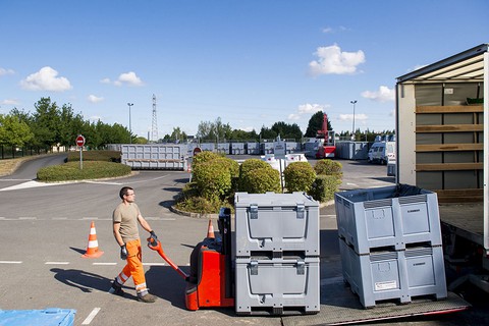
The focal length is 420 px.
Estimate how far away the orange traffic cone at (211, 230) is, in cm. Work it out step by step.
Endpoints: (210, 219), (210, 238)
Actual span ≈ 41.4 cm
Span in pixels = 238 - 219 = 19 px
Depth = focal length × actual span / span in pixels = 420 × 41.4 / 19 = 915.2 cm
